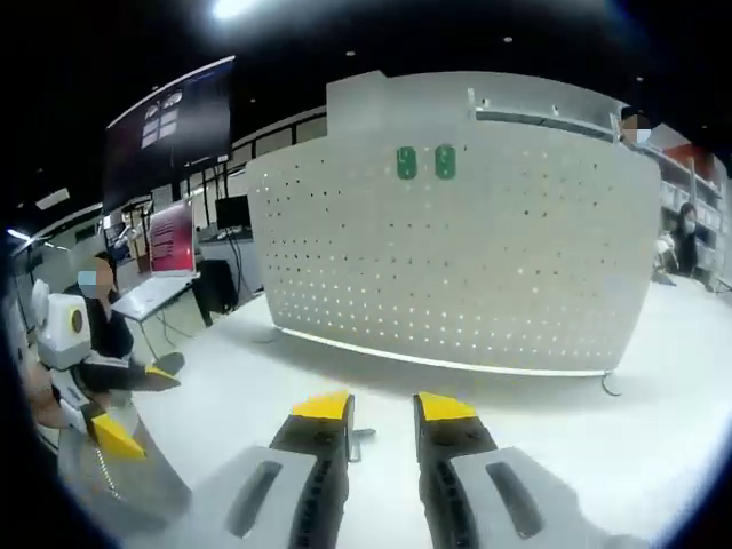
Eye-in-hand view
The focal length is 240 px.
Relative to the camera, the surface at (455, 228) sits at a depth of 29 centimetres.
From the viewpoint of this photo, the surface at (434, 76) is 204 centimetres away.
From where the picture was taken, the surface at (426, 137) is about 26 centimetres away.
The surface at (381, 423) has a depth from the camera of 28 centimetres.
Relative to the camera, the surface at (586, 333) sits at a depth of 26 centimetres.
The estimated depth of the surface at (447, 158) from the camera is 26 centimetres.
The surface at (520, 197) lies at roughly 25 centimetres from the camera.
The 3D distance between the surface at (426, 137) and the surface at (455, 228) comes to 12 centimetres.
